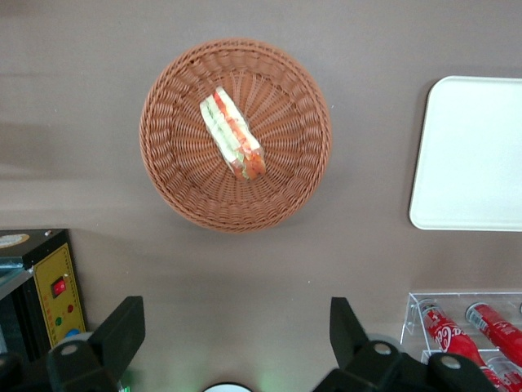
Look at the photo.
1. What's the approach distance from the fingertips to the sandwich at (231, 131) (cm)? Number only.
29.5
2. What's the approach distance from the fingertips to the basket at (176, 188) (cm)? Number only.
36.5
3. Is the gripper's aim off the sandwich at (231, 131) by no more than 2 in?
No
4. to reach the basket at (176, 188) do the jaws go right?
No
